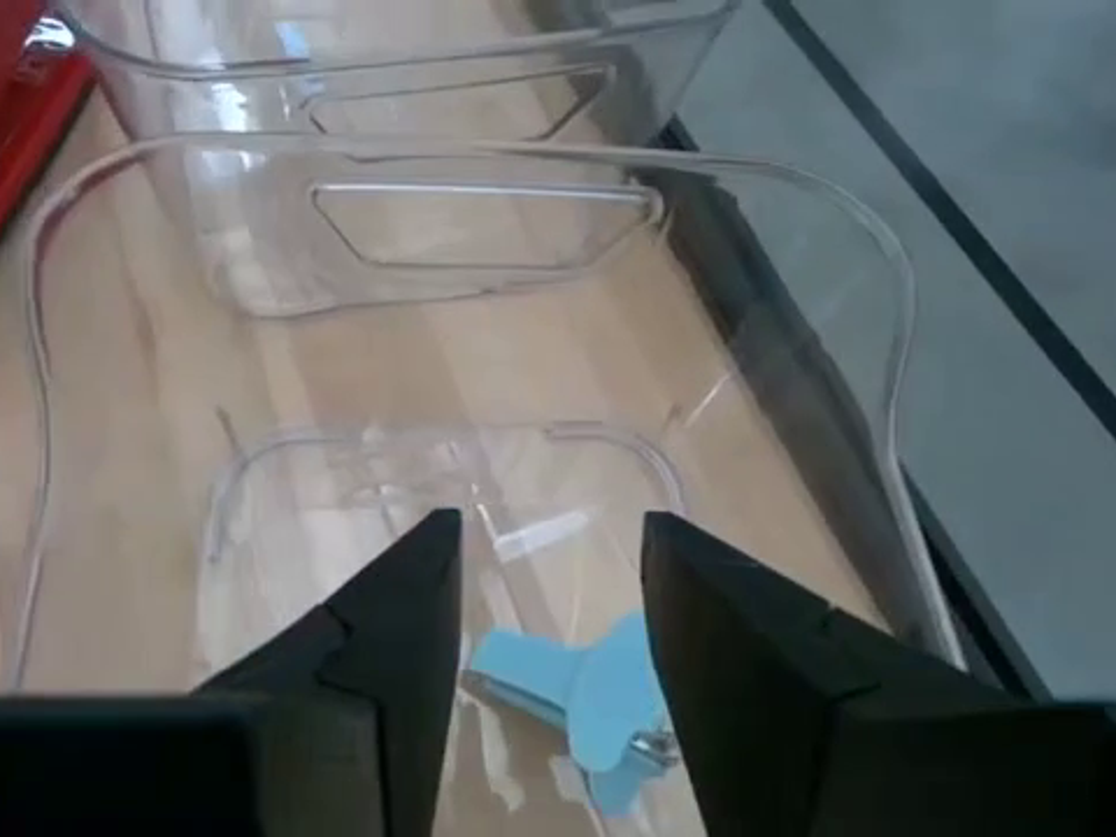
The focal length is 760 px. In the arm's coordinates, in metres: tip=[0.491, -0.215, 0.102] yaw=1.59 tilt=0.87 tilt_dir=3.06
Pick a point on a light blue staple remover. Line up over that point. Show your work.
Light blue staple remover: pixel (589, 696)
Going straight down, the gripper lands at: (488, 659)
Gap right in the picture ≈ 0.020 m
Gap up in the picture ≈ -0.010 m
Picture right, in the arm's axes = (cos(yaw), sin(yaw)) = (cos(1.59), sin(1.59)) = (-0.019, 1.000)
Picture up, in the arm's axes = (-sin(yaw), cos(yaw)) = (-1.000, -0.019)
Move = gap right × picture right + gap up × picture up = 0.020 × (-0.019, 1.000) + (-0.010) × (-1.000, -0.019) = (0.010, 0.020) m
New position = tip + move = (0.491, -0.215) + (0.010, 0.020) = (0.501, -0.195) m
Distance to move = √(0.010² + 0.020²) = 0.022 m
Lined up before moving (within 0.02 m)? 0.022 ≥ 0.02, so no
